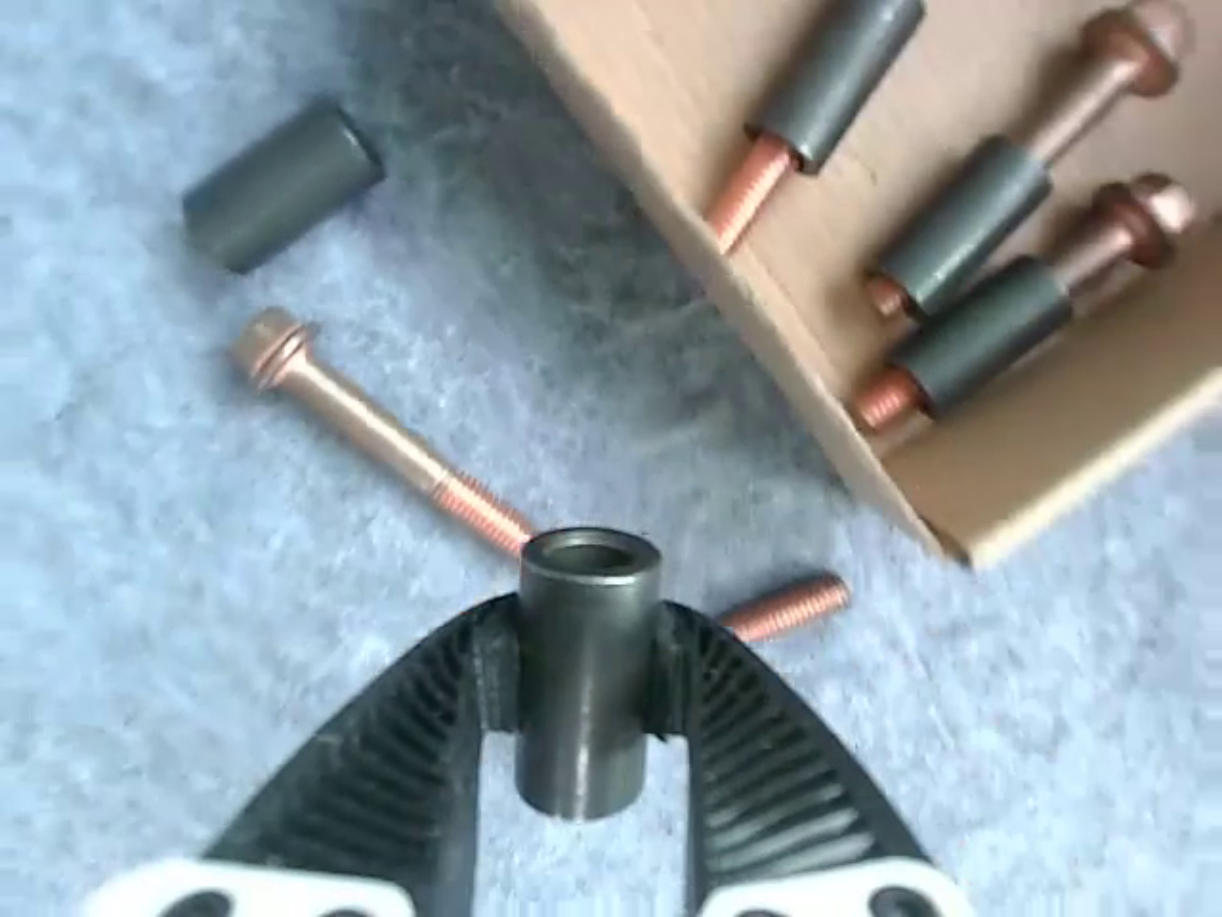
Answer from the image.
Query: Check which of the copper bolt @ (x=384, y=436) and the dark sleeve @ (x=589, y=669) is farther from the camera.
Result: That would be the copper bolt.
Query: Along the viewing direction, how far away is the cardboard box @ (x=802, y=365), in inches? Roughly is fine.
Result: Looks like 5 inches.
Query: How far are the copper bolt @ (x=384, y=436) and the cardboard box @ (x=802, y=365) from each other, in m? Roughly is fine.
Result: Best guess: 0.09 meters.
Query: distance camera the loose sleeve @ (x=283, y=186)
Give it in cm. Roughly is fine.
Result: Estimated at 16 centimeters.
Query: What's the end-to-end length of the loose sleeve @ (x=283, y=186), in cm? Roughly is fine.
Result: I'd put the loose sleeve @ (x=283, y=186) at 4 centimeters.
